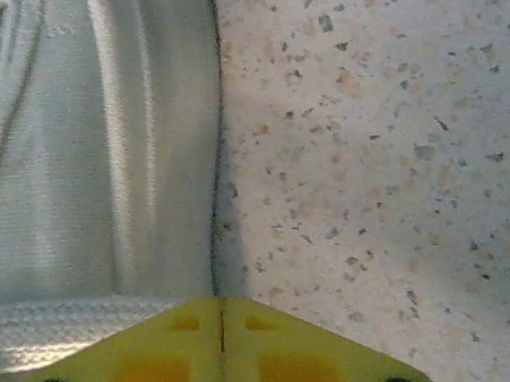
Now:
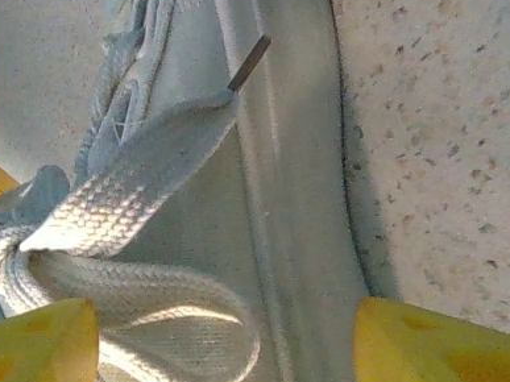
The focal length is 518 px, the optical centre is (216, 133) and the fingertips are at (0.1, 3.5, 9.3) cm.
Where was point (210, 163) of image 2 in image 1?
[79, 246]
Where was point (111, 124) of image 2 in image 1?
out of view
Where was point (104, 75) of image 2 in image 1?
out of view
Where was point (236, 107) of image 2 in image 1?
[112, 171]
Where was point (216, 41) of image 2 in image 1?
[93, 83]
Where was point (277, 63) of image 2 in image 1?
[161, 119]
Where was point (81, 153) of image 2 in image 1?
out of view
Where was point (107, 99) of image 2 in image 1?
out of view
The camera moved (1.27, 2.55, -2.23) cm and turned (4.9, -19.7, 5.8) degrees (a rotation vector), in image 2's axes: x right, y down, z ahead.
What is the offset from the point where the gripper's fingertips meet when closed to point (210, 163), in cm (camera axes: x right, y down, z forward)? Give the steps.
In image 1: (79, 246)
Lens distortion: small
Without the rotation = (79, 246) rotated by (-4.9, 19.7, -5.8) degrees = (273, 294)
Parallax in y = 294 − 163 = 131 px
Pixels from centre = 294 − 133 = 161 px
Depth = (focal length × move down − pixels from centre × move ahead) / parallax = (518 × 2.55 − 161 × (-2.23)) / 131 = (1320.9 − (-359.03)) / 131 = 1679.93 / 131 = 12.8 cm
Right of the camera = (x − centre x) × depth / focal length = (210 − 216) × 12.8 / 518 = -0.1 cm
Down from the camera = (y − centre y) × depth / focal length = (163 − 133) × 12.8 / 518 = 0.7 cm
Offset = (right, down, depth) − fingertips = (-0.1, 0.7, 12.8) − (0.1, 3.5, 9.3) = (-0.2, -2.8, 3.5) cm
Between the fingers? no
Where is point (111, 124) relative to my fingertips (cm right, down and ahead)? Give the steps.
In image 1: out of view, so can't triangulate
Depth ≈ 15.3 cm
Right of the camera = (x − centre x) × depth / focal length = (111 − 216) × 15.3 / 518 = -3.1 cm
Down from the camera = (y − centre y) × depth / focal length = (124 − 133) × 15.3 / 518 = -0.3 cm
Offset = (right, down, depth) − fingertips = (-3.1, -0.3, 15.3) − (0.1, 3.5, 9.3) = (-3.2, -3.8, 6.0) cm
Between the fingers? no
